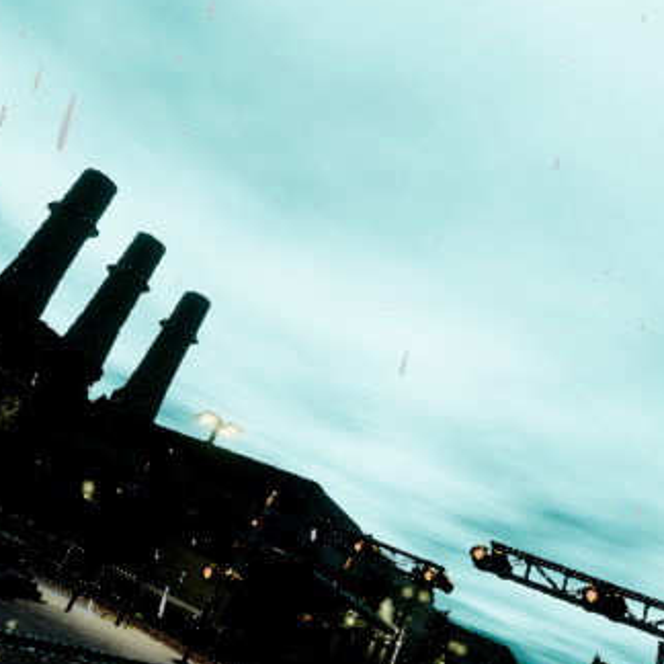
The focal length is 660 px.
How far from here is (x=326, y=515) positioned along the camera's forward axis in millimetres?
44880

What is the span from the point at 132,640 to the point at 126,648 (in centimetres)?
293

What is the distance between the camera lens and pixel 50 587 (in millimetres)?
32166

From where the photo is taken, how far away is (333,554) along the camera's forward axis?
47.4m

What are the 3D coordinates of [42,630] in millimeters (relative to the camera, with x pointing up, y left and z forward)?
(-9093, 8850, 20028)

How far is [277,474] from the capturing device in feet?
140

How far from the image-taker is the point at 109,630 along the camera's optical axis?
2665 cm

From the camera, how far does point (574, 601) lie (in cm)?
2542

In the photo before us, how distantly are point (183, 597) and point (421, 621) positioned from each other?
152 ft

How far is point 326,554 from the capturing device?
46360 millimetres

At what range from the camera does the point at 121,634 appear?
1070 inches

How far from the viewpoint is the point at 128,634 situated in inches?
1103

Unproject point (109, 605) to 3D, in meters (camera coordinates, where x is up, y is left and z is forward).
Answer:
(-14.20, 11.57, 34.13)

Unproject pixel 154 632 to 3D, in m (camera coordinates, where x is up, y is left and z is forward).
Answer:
(-14.87, 8.83, 32.71)
